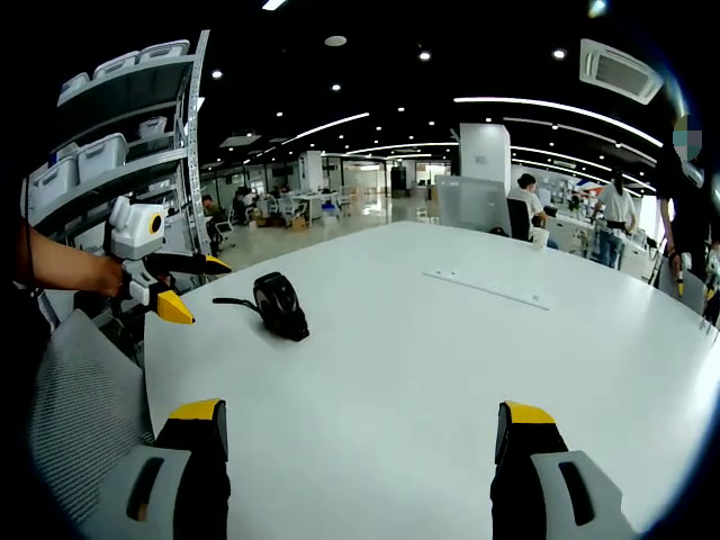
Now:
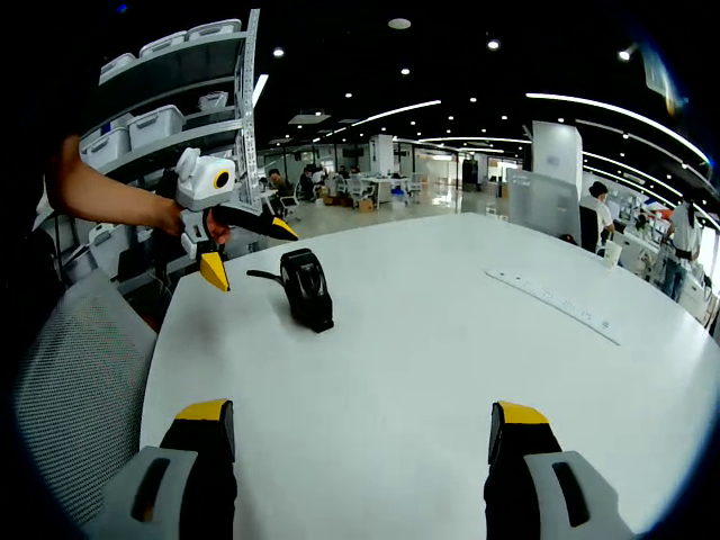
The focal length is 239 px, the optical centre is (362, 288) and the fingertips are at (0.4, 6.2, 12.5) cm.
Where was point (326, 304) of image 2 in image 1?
[300, 317]
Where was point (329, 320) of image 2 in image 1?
[306, 329]
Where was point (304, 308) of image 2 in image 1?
[282, 322]
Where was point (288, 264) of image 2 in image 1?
[264, 287]
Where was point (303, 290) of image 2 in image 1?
[281, 307]
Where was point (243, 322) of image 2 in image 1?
[226, 343]
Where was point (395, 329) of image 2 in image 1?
[361, 330]
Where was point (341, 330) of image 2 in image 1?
[316, 339]
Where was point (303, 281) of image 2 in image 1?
[280, 300]
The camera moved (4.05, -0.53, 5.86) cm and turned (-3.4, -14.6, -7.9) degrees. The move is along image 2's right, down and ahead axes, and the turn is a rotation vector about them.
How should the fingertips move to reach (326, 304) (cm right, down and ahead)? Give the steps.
Same point in image 1: (300, 317)
Lens distortion: small
With the camera's turn undone = (300, 317) rotated by (3.4, 14.6, 7.9) degrees = (360, 298)
Parallax in x = 360 - 326 = 34 px
Pixels from centre = 360 - 362 = -2 px
Depth = (focal length × move right - pixels from centre × move ahead) / parallax = (239 × 4.05 - (-2) × 5.86) / 34 = (967.95 - (-11.72)) / 34 = 979.67 / 34 = 28.8 cm
Right of the camera = (x - centre x) × depth / focal length = (326 - 362) × 28.8 / 239 = -4.3 cm
Down from the camera = (y - centre y) × depth / focal length = (304 - 288) × 28.8 / 239 = 1.9 cm
From the fingertips = (right, down, depth) - fingertips = (-4.3, 1.9, 28.8) - (0.4, 6.2, 12.5) = (-4.7, -4.3, 16.3) cm
If I closed now, would that point be between the fingertips? no
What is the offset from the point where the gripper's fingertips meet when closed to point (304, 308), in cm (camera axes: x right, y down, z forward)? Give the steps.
Same point in image 1: (282, 322)
Lens distortion: small
With the camera's turn undone = (282, 322) rotated by (3.4, 14.6, 7.9) degrees = (343, 300)
Parallax in x = 343 - 304 = 39 px
Pixels from centre = 343 - 362 = -19 px
Depth = (focal length × move right - pixels from centre × move ahead) / parallax = (239 × 4.05 - (-19) × 5.86) / 39 = (967.95 - (-111.34)) / 39 = 1079.29 / 39 = 27.7 cm
Right of the camera ≈ -6.9 cm
Down from the camera ≈ 2.4 cm
From the fingertips = (right, down, depth) - fingertips = (-6.9, 2.4, 27.7) - (0.4, 6.2, 12.5) = (-7.3, -3.8, 15.2) cm
If I closed now, would that point be between the fingertips? no
